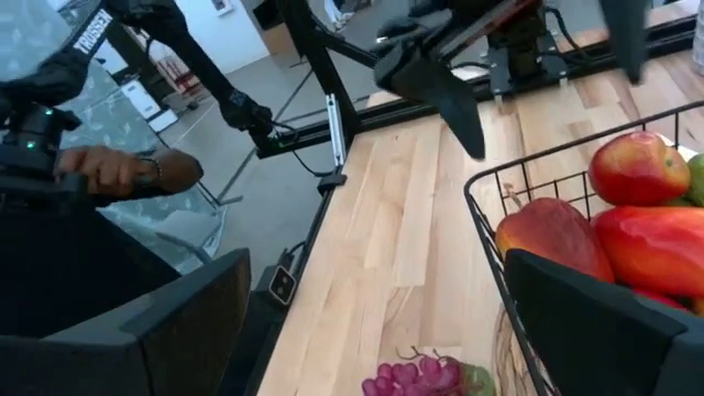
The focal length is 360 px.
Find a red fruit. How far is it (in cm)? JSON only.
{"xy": [639, 169], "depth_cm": 27.2}
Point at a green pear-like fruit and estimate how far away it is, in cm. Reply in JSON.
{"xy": [697, 166], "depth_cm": 28.0}
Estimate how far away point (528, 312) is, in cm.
9.5
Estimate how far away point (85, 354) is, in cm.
4.7
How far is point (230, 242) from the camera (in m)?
2.259
